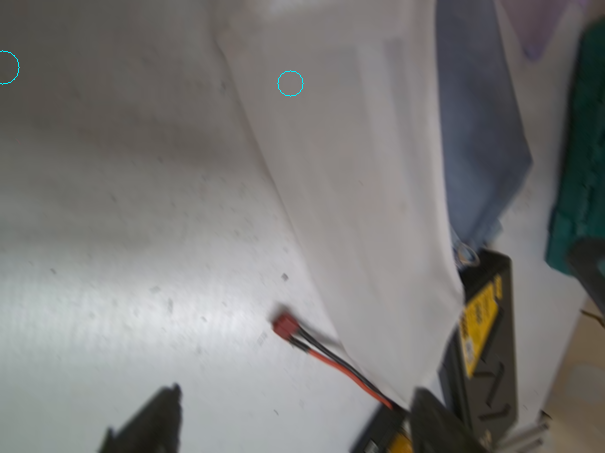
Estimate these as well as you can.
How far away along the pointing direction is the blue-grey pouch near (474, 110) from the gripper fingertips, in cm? About 18.2 cm
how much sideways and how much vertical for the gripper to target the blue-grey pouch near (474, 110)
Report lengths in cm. 13.8 cm to the right, 6.6 cm up
